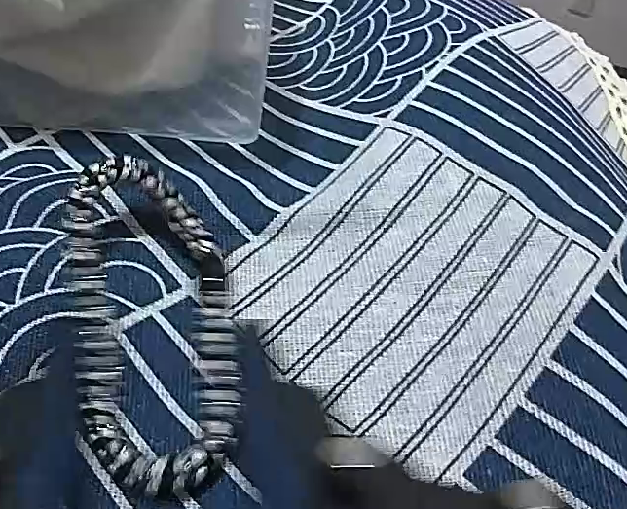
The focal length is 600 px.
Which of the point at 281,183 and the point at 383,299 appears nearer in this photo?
the point at 383,299

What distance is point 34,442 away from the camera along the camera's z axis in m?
0.079

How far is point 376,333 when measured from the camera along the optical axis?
13.4 centimetres

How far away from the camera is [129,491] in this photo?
0.103 meters

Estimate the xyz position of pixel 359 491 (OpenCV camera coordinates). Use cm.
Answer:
(0.8, 3.3, 7.9)

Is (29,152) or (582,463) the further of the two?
(29,152)

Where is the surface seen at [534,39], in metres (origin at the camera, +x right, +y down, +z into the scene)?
(0.095, -0.082, 0.224)

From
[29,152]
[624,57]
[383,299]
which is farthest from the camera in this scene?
[624,57]

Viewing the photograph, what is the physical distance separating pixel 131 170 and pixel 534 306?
10.5 centimetres

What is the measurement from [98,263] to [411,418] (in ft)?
0.263

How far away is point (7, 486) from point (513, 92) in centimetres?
17.2

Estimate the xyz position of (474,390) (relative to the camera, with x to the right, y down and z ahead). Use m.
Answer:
(0.035, 0.029, 0.124)

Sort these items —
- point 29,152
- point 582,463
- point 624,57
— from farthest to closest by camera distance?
point 624,57 → point 29,152 → point 582,463

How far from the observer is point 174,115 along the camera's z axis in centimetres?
16.4

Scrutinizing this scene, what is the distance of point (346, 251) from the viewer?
0.147 metres

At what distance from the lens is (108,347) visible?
0.123 metres

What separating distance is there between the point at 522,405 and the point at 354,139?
87mm

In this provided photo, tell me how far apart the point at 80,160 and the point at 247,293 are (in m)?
0.065

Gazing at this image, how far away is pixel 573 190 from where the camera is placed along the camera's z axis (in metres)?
0.156

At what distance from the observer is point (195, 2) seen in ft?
0.455

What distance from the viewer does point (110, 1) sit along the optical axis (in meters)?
0.136

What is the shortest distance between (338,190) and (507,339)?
58mm

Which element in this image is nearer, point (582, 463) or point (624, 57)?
point (582, 463)
